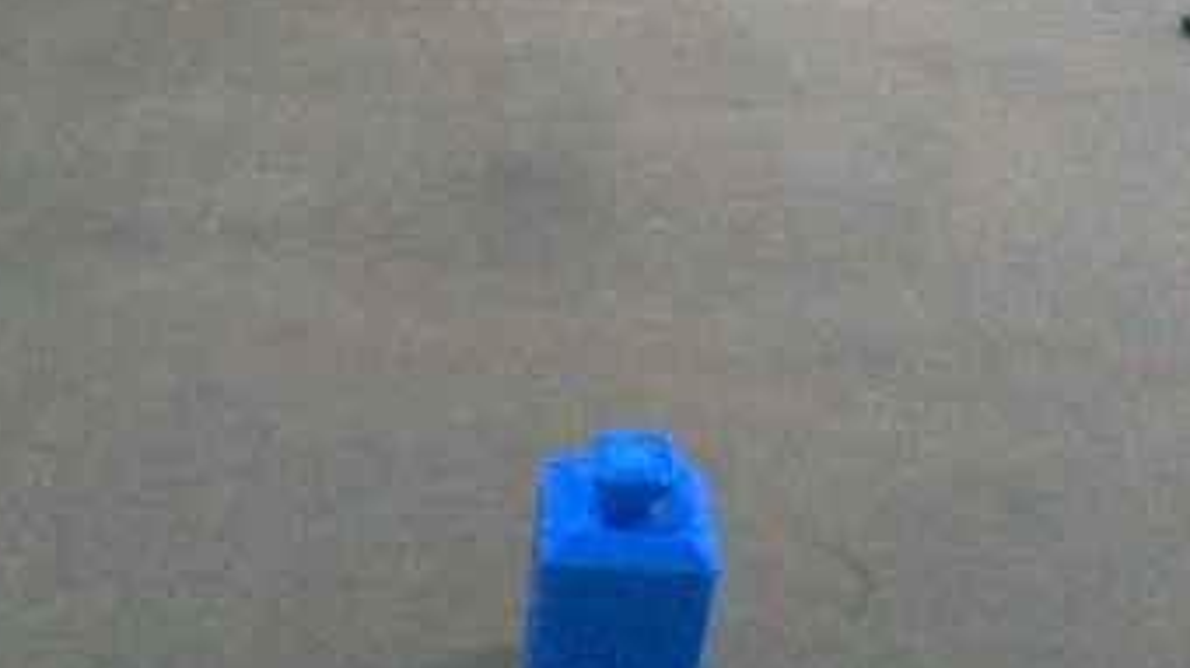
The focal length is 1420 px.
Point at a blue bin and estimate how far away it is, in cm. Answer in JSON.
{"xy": [621, 547], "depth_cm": 36.2}
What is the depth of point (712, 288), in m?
0.658
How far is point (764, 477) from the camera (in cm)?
52.0
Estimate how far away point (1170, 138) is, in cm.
87.6
